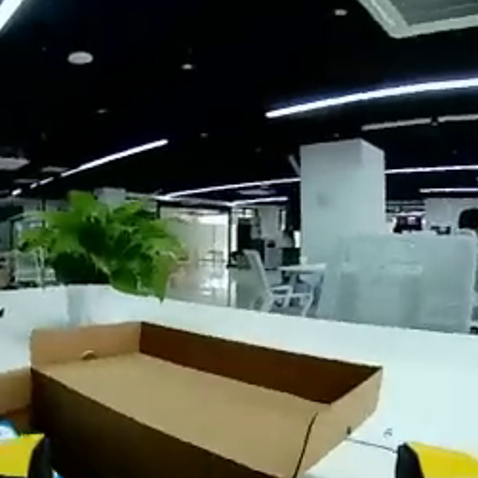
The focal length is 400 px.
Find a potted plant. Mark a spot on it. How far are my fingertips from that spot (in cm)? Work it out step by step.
Where the fingertips would meet: pixel (244, 430), depth ≈ 12.8 cm
Potted plant: pixel (92, 240), depth ≈ 81.5 cm
Forward = object depth − fingertip depth = 81.5 − 12.8 = 68.7 cm
Right of the fingertips ≈ -26.1 cm
Down from the fingertips ≈ -10.9 cm
Total distance = √(forward² + right² + down²) = √(68.7² + (-26.1)² + (-10.9)²) = 74.3 cm
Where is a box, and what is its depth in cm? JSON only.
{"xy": [193, 421], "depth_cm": 27.0}
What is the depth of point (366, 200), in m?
5.076
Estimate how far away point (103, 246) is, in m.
0.818
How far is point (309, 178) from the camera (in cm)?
537.1
